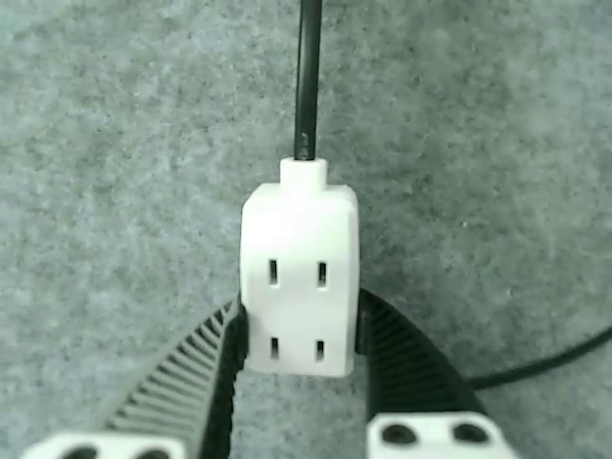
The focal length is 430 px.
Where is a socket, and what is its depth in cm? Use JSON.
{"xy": [299, 277], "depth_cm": 11.0}
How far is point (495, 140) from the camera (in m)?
0.145
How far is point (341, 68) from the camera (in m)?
0.142
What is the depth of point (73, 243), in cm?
14.0
